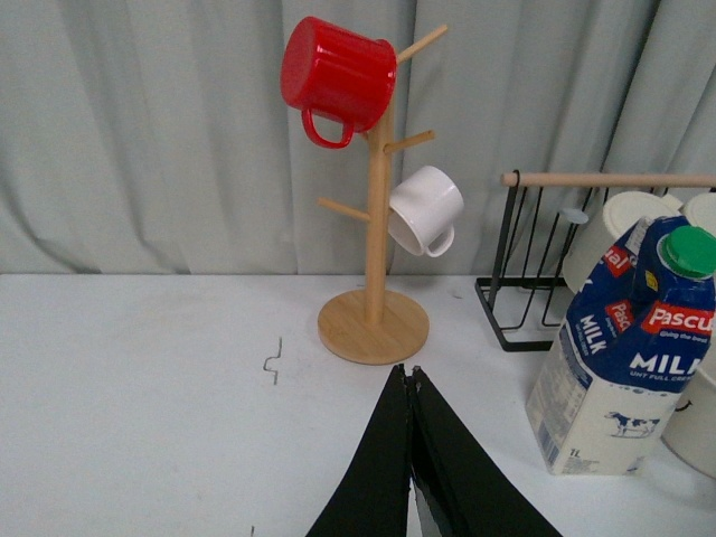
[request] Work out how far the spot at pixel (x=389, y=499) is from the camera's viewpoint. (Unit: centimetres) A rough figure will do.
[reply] ~6 centimetres
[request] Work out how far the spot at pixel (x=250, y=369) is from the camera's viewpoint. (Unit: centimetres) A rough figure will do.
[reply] ~46 centimetres
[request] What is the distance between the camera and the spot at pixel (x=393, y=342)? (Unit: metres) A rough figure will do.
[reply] ~0.48 metres
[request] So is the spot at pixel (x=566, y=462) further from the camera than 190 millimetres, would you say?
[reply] yep
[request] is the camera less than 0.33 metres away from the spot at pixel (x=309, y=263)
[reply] nope
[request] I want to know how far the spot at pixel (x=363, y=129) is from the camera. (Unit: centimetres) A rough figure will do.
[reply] ~37 centimetres
